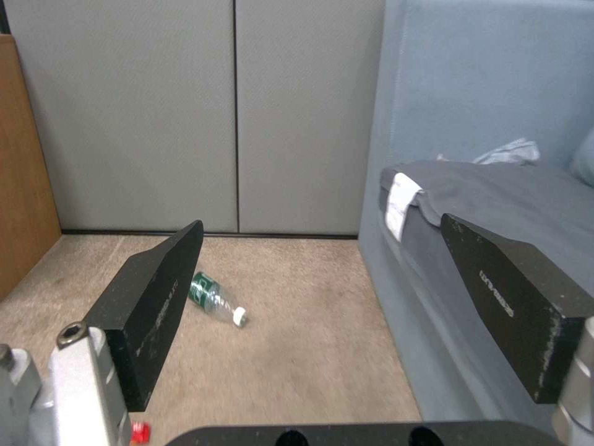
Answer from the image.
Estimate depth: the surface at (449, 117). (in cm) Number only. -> 59.8
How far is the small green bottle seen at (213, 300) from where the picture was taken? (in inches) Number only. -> 28.1
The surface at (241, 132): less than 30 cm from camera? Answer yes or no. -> no
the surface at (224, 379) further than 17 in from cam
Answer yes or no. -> yes
